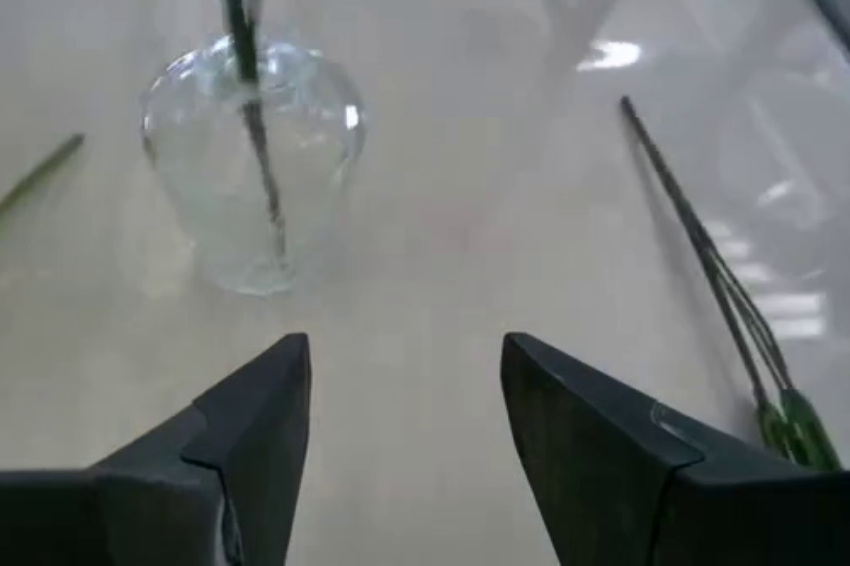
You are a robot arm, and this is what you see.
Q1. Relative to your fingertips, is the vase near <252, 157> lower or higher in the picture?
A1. Higher.

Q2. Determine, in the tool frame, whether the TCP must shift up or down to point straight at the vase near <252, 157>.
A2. Up.

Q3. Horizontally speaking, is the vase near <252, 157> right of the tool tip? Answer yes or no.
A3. No.

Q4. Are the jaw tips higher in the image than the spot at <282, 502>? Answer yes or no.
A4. Yes.

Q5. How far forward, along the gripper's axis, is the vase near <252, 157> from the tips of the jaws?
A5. 6.8 cm.

